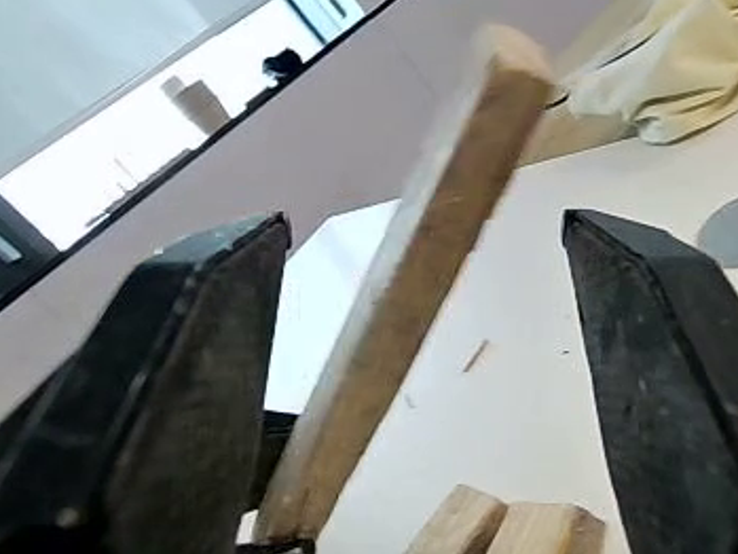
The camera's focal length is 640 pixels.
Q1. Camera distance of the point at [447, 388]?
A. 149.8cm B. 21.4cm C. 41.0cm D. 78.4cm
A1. C

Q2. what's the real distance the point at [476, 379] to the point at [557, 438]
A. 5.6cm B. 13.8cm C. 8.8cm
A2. C

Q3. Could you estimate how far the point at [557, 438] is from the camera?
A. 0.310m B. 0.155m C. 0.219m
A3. A

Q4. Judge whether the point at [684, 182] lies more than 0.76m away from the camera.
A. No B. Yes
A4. A

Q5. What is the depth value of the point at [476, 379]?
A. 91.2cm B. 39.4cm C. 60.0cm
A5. B

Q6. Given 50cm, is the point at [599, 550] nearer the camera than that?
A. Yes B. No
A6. A

